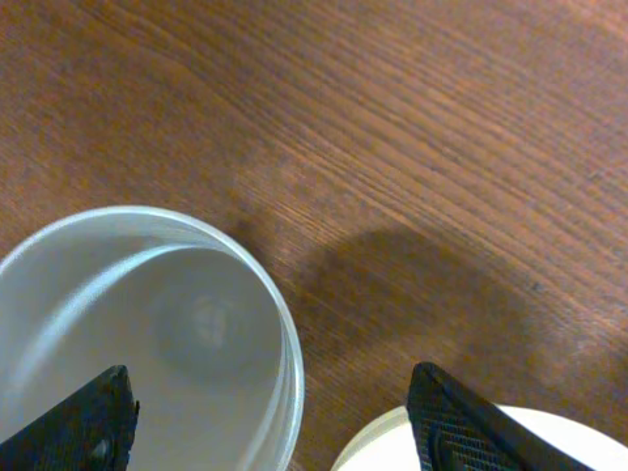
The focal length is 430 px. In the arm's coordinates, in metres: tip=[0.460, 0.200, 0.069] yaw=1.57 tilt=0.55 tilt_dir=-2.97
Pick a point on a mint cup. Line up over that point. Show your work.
Mint cup: at (132, 346)
Spot straight below the gripper: (293, 338)
Error right in the picture ~ -0.063 m
Error up in the picture ~ -0.003 m
Picture right, in the arm's axes = (cos(yaw), sin(yaw)) = (cos(1.57), sin(1.57)) = (0.001, 1.000)
Picture up, in the arm's axes = (-sin(yaw), cos(yaw)) = (-1.000, 0.001)
Move = error right * picture right + error up * picture up = -0.063 * (0.001, 1.000) + (-0.003) * (-1.000, 0.001) = (0.003, -0.063) m
New position = tip + move = (0.460, 0.200) + (0.003, -0.063) = (0.463, 0.137) m
Length of the move = sqrt(0.003**2 + (-0.063)**2) = 0.063 m
Lined up to begin with (within 0.02 m)? 0.063 >= 0.02, so no
